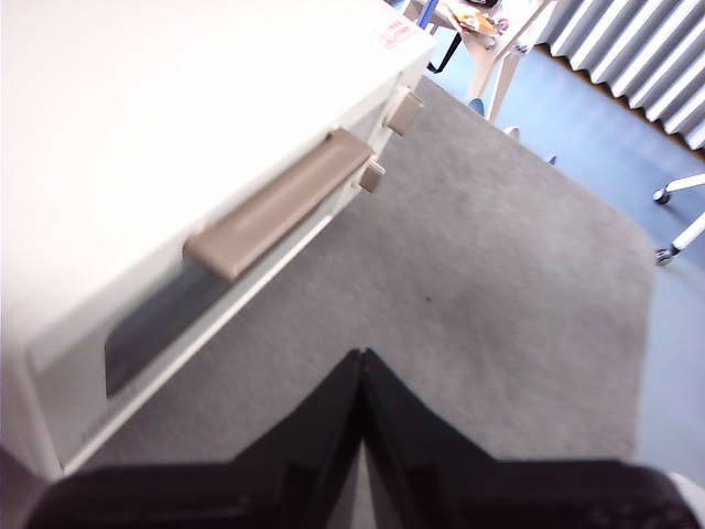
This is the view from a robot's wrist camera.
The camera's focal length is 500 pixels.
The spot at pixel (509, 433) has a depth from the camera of 46 centimetres.
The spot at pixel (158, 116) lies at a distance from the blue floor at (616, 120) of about 306 centimetres.
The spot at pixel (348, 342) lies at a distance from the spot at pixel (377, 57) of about 24 centimetres.
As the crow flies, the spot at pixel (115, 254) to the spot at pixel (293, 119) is 13 centimetres.
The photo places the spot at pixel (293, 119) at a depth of 28 centimetres.
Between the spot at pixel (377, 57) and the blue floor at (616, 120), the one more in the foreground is the spot at pixel (377, 57).
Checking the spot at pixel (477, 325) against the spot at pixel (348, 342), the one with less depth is the spot at pixel (348, 342).
